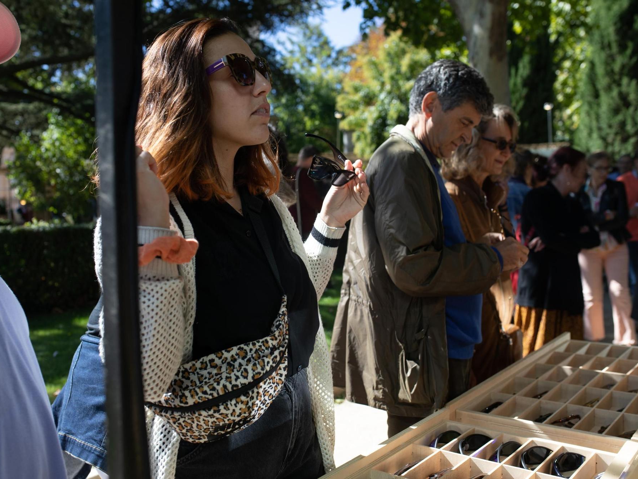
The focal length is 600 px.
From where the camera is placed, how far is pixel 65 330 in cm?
727

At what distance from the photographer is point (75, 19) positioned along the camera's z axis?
9.75 meters

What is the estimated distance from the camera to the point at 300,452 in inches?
63.2

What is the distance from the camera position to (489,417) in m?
1.95

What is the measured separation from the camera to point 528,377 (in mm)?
2448

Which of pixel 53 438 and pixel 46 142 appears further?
pixel 46 142

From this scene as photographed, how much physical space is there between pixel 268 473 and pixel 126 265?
102 cm

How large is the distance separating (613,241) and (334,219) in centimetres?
487

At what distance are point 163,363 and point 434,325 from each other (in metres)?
1.45

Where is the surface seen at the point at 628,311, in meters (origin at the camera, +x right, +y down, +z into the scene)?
(3.04, 0.70, 5.90)

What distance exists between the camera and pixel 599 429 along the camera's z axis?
199 centimetres

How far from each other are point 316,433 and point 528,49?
10.8 m

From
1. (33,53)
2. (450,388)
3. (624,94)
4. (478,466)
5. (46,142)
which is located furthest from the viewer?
(624,94)

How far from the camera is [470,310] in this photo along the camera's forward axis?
2.51 metres

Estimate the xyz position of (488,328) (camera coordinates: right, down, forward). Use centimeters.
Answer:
(82, 44, 294)

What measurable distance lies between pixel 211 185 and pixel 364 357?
4.33 feet

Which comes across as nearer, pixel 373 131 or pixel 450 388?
pixel 450 388

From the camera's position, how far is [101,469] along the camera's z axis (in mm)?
1365

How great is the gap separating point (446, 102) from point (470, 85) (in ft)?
0.40

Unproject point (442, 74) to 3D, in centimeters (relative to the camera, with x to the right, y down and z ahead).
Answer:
(53, -70, 257)

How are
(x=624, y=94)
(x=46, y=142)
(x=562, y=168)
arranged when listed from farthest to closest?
1. (x=624, y=94)
2. (x=46, y=142)
3. (x=562, y=168)

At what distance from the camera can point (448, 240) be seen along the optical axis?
8.35 ft
